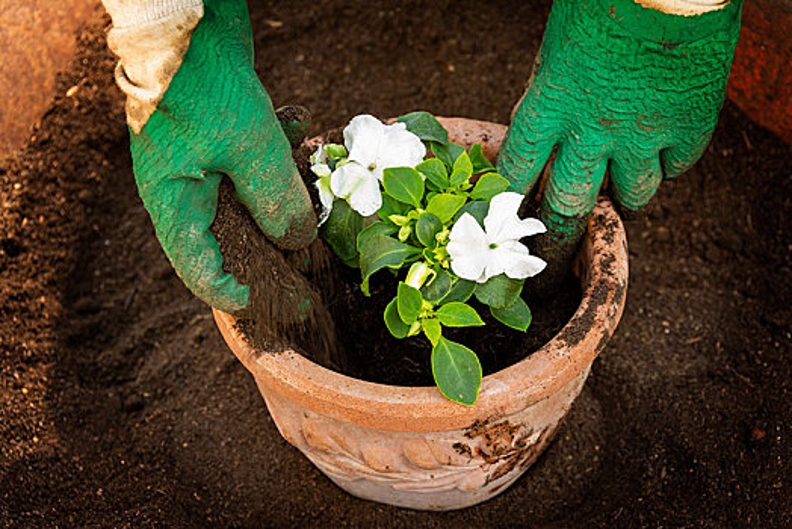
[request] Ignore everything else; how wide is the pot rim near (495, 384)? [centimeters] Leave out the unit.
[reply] 20
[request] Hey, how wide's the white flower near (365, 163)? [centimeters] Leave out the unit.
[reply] 5
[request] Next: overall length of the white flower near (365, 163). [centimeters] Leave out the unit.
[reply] 7
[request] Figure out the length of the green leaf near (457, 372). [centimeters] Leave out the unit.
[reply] 4
